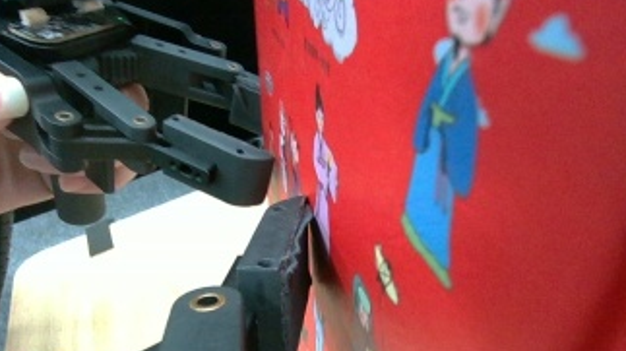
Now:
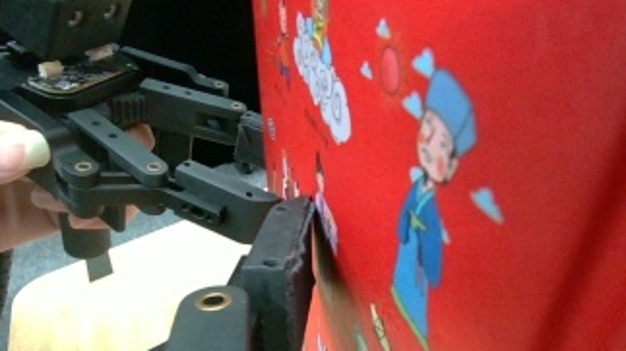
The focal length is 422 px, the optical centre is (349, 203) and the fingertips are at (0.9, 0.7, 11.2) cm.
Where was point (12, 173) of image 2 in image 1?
out of view
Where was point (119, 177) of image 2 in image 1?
[103, 130]
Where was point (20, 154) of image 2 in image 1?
out of view
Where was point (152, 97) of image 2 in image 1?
[144, 55]
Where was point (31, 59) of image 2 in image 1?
[15, 6]
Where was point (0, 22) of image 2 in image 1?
out of view
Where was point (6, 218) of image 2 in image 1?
out of view
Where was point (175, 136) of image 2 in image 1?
[170, 98]
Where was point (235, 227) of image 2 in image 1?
[226, 188]
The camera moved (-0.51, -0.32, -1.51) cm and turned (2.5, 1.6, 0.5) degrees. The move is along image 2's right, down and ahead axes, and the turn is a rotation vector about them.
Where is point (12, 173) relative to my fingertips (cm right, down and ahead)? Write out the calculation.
In image 1: out of view, so can't triangulate
Depth ≈ 14.9 cm
Right of the camera = (x − centre x) × depth / focal length = (12 − 349) × 14.9 / 422 = -11.9 cm
Down from the camera = (y − centre y) × depth / focal length = (173 − 203) × 14.9 / 422 = -1.1 cm
Offset = (right, down, depth) − fingertips = (-11.9, -1.1, 14.9) − (0.9, 0.7, 11.2) = (-12.8, -1.8, 3.7) cm
Would closing now pinch that exact spot? no
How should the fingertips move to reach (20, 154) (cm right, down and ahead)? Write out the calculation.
In image 1: out of view, so can't triangulate
Depth ≈ 14.4 cm
Right of the camera ≈ -11.4 cm
Down from the camera ≈ -1.7 cm
Offset = (right, down, depth) − fingertips = (-11.4, -1.7, 14.4) − (0.9, 0.7, 11.2) = (-12.3, -2.4, 3.2) cm
Would closing now pinch that exact spot? no
